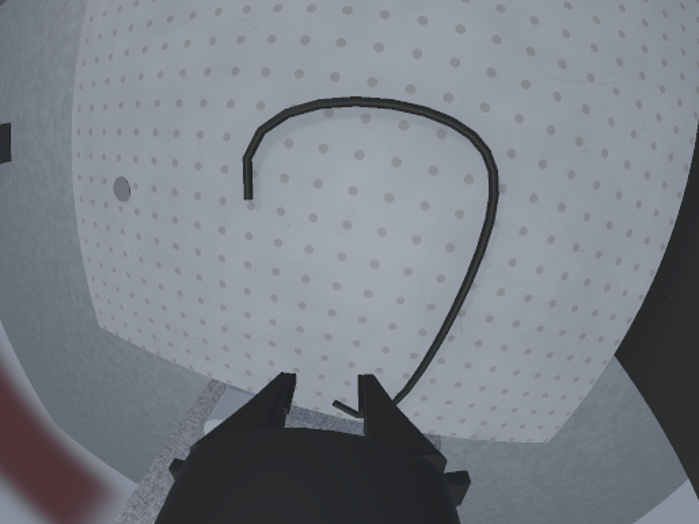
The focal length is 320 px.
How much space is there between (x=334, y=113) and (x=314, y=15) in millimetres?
69

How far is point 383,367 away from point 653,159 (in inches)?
10.86

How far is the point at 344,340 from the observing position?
246mm

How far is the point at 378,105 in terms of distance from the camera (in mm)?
170

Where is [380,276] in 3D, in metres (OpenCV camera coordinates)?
(0.022, 0.010, 0.219)

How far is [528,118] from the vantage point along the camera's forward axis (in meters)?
0.161

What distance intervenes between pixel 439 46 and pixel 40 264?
2.685m

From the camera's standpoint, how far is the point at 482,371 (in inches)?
9.37

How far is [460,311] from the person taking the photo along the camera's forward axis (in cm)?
22.0

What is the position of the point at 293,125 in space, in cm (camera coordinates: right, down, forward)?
(-3.6, -8.8, 18.8)

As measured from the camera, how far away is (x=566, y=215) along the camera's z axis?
17.9 cm

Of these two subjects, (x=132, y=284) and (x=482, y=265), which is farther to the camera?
(x=132, y=284)

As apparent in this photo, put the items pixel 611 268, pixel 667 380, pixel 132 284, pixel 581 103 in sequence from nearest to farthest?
pixel 581 103
pixel 611 268
pixel 132 284
pixel 667 380

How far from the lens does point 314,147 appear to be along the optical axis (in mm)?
192

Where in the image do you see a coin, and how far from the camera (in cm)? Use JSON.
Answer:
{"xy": [121, 189], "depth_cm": 22.5}

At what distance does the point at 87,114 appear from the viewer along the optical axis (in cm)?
20.4

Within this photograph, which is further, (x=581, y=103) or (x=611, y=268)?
(x=611, y=268)

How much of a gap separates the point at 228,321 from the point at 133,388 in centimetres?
225.1
